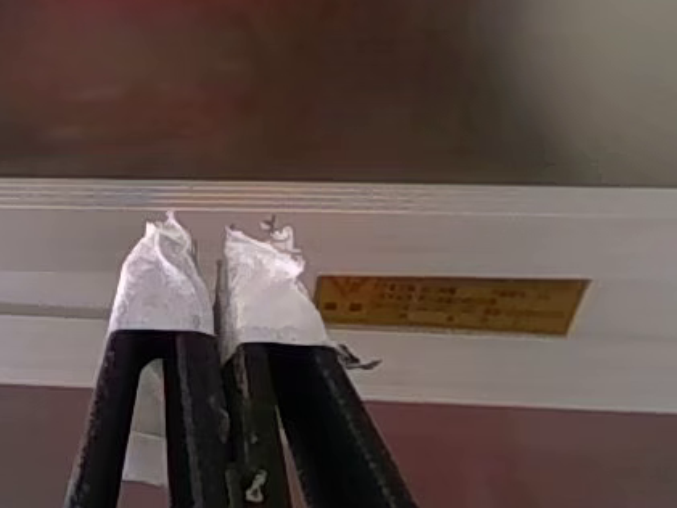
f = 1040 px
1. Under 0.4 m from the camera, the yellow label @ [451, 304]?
yes
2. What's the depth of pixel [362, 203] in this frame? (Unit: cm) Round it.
32
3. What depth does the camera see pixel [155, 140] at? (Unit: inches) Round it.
12
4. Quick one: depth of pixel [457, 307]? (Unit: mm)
338
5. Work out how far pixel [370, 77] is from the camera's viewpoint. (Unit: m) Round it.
0.31
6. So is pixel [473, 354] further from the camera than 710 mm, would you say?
no
